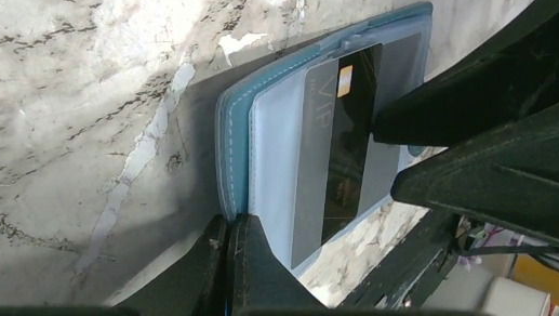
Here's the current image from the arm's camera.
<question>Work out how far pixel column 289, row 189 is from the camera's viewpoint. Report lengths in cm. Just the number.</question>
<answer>16.9</answer>
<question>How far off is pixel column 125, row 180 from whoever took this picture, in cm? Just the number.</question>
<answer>12.4</answer>
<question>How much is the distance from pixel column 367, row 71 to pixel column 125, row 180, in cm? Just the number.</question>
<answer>10.8</answer>
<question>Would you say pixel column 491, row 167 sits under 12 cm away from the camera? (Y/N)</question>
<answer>N</answer>
